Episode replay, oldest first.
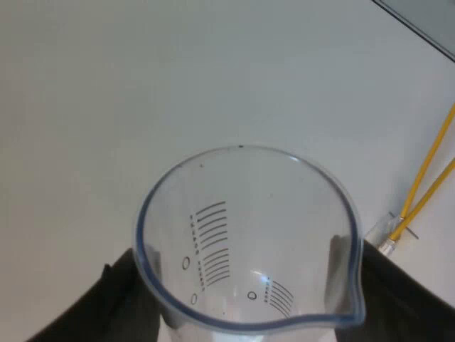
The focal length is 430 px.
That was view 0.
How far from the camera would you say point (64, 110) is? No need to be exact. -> 79 cm
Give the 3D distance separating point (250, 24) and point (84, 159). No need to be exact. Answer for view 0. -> 41 cm
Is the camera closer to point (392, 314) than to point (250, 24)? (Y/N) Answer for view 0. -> Y
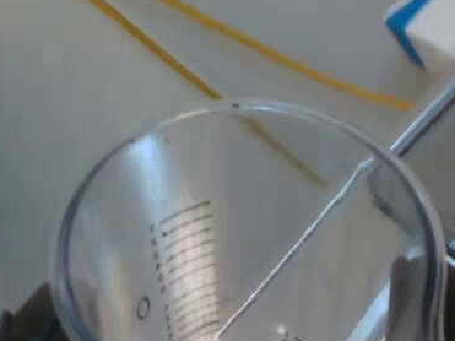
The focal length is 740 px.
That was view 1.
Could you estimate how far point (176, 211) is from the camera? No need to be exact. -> 14 cm
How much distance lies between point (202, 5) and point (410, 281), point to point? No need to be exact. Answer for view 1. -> 95 cm
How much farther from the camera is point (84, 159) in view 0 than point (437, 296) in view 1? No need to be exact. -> 68 cm
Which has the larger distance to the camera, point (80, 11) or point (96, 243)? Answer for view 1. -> point (80, 11)
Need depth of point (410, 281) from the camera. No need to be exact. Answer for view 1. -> 11 cm
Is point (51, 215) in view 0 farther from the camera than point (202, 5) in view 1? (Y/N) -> N
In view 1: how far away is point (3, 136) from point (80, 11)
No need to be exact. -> 20 cm
